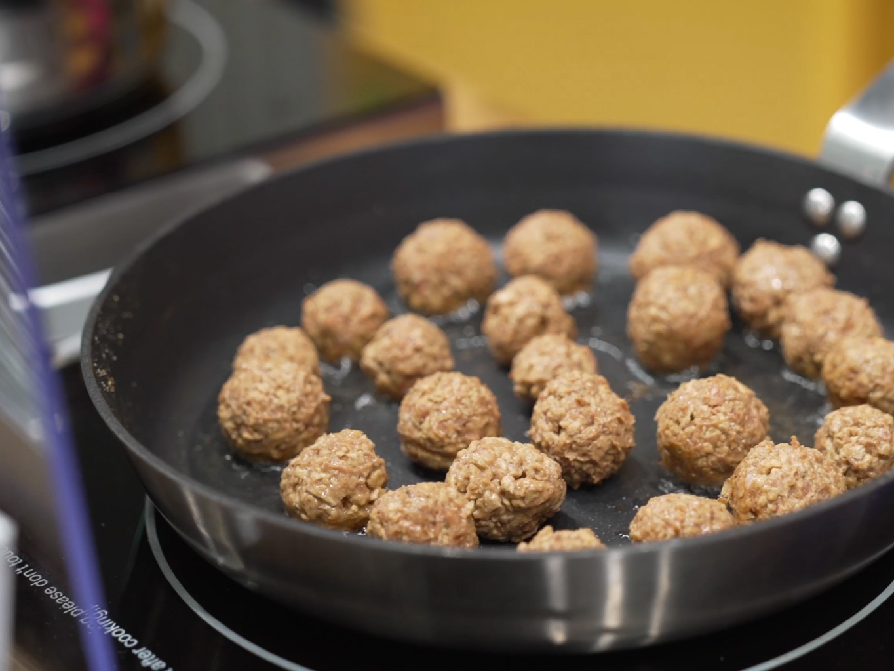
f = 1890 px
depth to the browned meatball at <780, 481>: 0.583 m
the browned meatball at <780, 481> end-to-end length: 0.037 m
